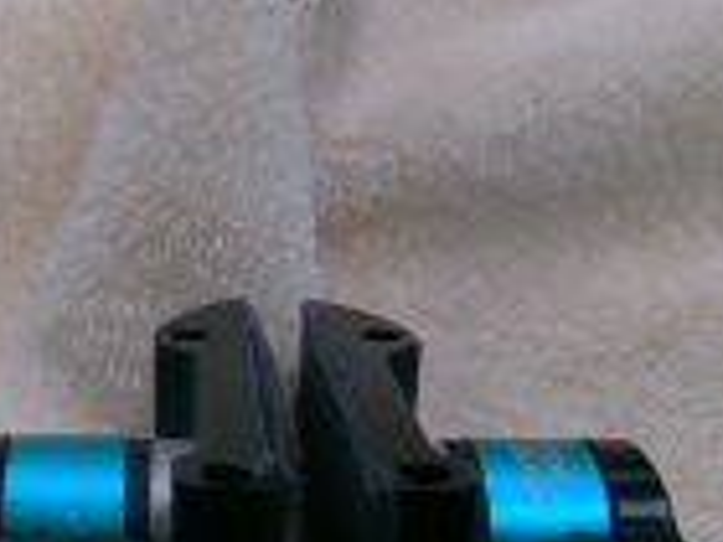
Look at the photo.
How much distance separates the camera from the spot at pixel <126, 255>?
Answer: approx. 0.126 m
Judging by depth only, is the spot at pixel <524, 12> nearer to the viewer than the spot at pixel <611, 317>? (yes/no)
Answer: no
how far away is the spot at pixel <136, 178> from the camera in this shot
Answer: approx. 0.128 m
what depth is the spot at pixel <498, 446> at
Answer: approx. 0.089 m
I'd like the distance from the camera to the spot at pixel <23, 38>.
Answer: approx. 0.156 m
